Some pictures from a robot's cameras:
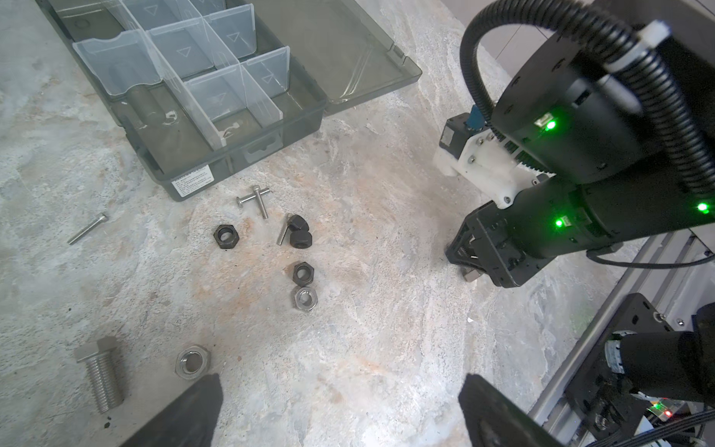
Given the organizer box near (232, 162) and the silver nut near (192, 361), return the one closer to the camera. silver nut
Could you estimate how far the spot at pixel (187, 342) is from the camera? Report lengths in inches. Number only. 8.3
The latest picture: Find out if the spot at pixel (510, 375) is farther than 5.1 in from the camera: yep
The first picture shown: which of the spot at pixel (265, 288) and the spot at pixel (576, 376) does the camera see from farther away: spot at pixel (576, 376)
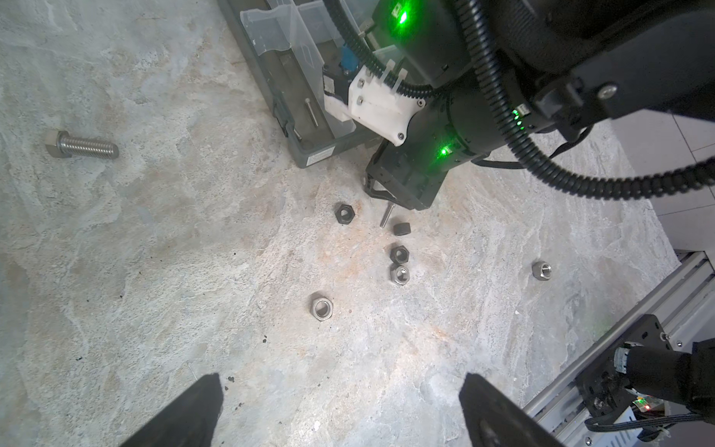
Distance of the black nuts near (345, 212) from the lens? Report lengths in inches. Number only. 12.6
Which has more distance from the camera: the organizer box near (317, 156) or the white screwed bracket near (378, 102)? organizer box
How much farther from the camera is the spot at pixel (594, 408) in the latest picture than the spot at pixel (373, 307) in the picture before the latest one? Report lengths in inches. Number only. 4.0
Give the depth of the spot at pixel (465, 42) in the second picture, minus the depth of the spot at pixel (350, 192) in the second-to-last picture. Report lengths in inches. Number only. -6.5
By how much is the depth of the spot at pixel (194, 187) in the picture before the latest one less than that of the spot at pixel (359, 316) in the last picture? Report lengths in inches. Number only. 2.1
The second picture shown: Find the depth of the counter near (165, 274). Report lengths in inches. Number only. 9.6
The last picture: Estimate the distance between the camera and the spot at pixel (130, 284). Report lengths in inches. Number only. 9.2
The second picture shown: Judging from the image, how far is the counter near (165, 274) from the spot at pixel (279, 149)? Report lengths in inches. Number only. 6.8
